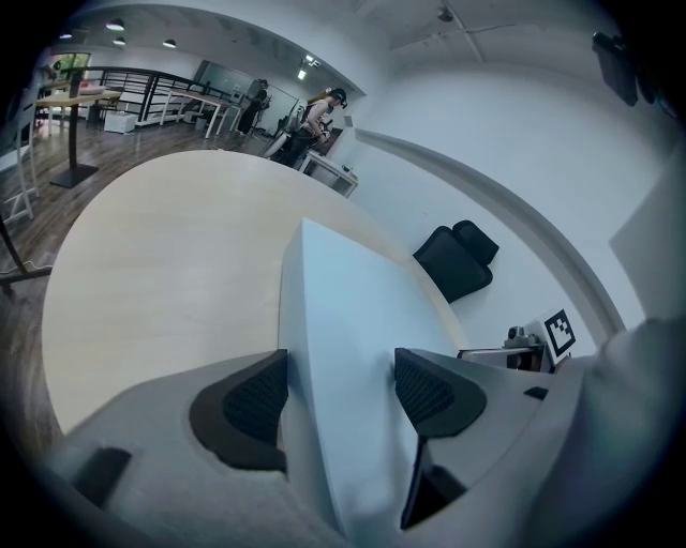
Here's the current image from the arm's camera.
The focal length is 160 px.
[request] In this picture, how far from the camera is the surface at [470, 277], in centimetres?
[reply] About 85.7 centimetres.
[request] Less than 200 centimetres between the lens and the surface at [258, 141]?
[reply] No.
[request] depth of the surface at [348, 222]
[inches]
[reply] The depth is 21.2 inches.
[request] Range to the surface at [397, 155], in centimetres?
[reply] Around 164.7 centimetres.
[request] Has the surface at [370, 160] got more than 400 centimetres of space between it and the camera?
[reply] No.
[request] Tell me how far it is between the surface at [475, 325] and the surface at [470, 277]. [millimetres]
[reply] About 326 millimetres.
